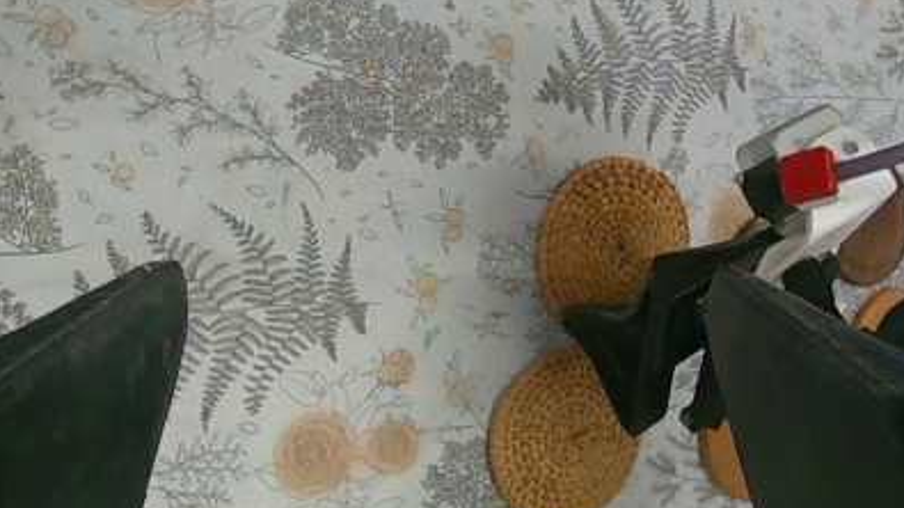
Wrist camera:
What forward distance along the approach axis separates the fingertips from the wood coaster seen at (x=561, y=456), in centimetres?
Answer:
11.4 centimetres.
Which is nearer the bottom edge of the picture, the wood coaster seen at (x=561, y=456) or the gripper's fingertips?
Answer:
The wood coaster seen at (x=561, y=456).
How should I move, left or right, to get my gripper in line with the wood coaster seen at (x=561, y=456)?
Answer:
Right.
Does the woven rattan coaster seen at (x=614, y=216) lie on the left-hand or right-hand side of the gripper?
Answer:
Right.
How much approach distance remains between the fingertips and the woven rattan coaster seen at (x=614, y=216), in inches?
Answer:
8.9 inches.
